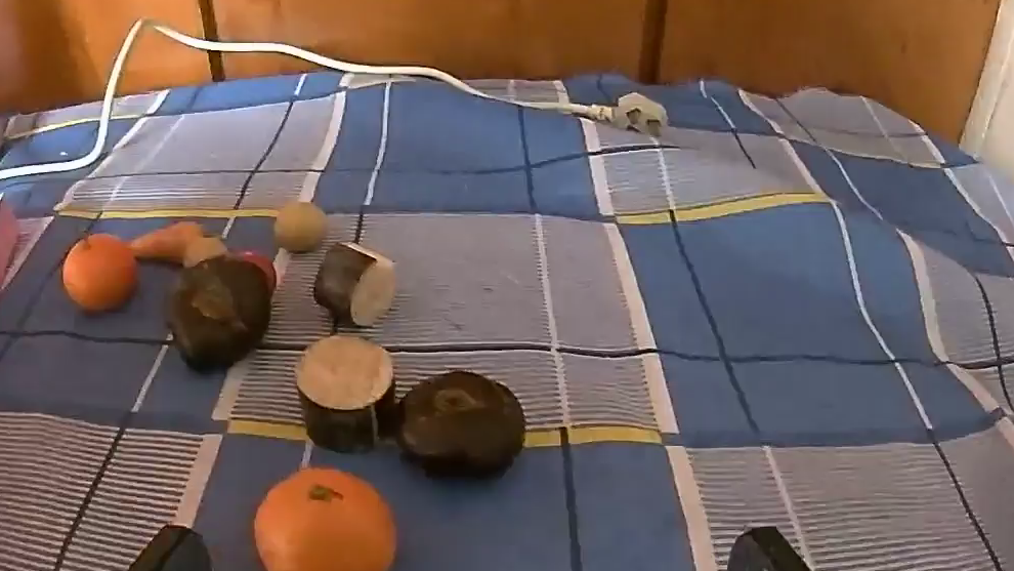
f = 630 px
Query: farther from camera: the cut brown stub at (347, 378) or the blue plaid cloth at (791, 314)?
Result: blue plaid cloth
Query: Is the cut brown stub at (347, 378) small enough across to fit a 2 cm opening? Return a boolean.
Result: False
